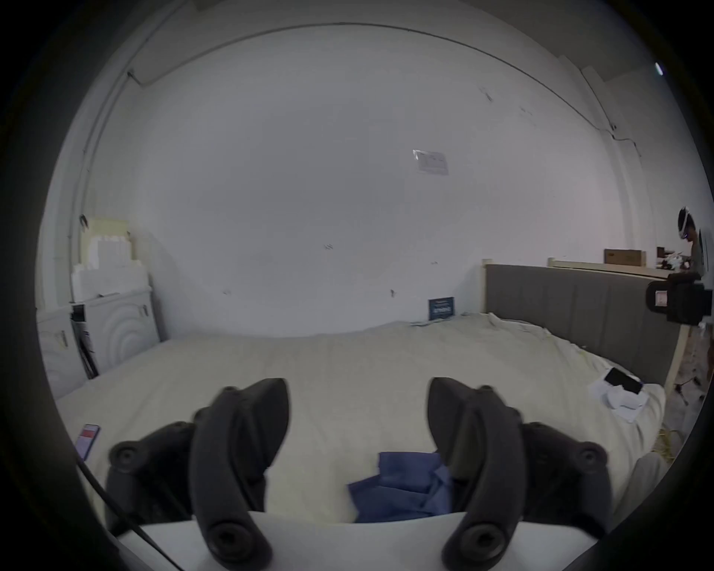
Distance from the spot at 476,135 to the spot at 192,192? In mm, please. 2023 mm
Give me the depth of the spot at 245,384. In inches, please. 23 in
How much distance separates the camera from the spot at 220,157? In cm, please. 100 cm
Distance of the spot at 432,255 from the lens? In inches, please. 47 in
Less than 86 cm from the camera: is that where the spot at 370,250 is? no
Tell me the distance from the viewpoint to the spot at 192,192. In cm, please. 101 cm
